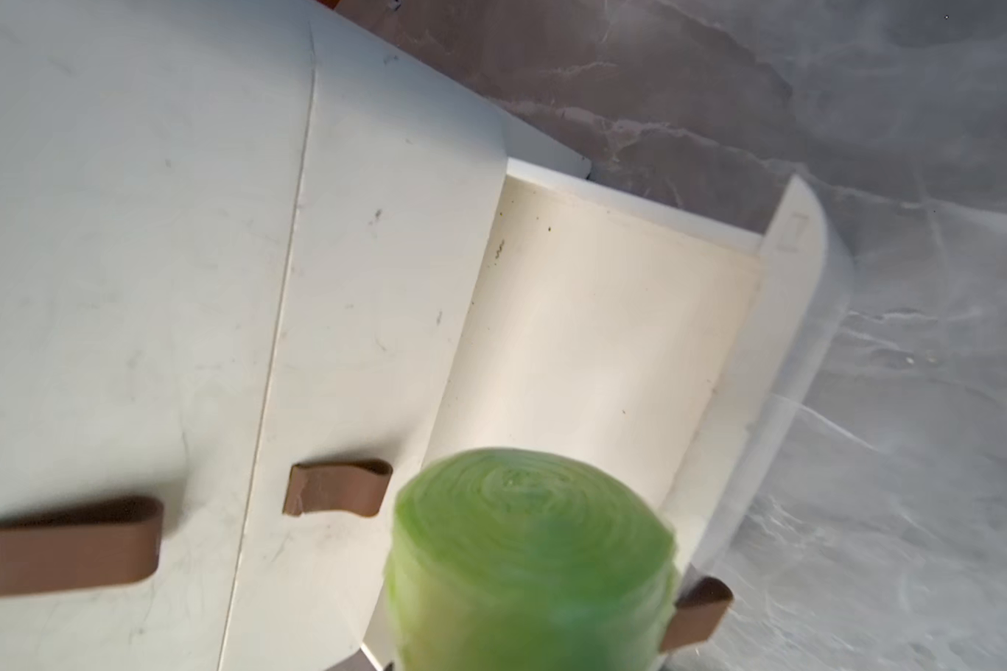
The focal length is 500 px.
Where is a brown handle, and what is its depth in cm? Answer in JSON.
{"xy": [94, 545], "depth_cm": 12.6}
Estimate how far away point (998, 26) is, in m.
0.154
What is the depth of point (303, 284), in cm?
14.4
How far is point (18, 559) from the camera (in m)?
0.118
